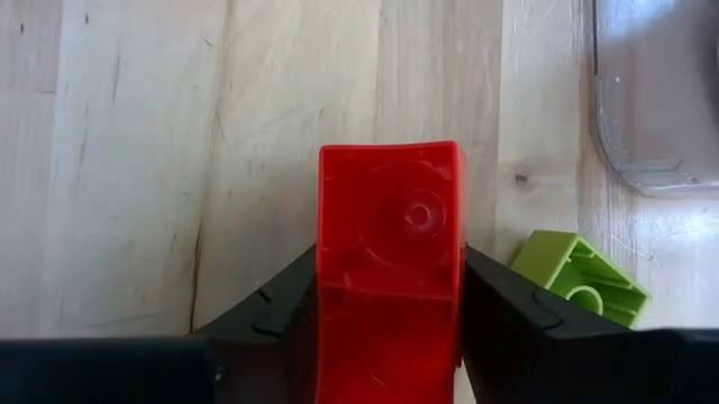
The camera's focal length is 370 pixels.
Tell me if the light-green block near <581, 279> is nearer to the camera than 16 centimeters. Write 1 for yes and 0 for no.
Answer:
1
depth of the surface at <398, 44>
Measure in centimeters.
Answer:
The depth of the surface at <398, 44> is 11.6 centimeters.
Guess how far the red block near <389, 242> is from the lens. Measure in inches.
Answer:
Relative to the camera, the red block near <389, 242> sits at a depth of 3.2 inches.
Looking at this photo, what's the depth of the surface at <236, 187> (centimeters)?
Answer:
Relative to the camera, the surface at <236, 187> sits at a depth of 10.6 centimeters.
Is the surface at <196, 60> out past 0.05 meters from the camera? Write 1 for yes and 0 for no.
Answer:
1
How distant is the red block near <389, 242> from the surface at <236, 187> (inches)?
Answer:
The distance from the surface at <236, 187> to the red block near <389, 242> is 2.0 inches.
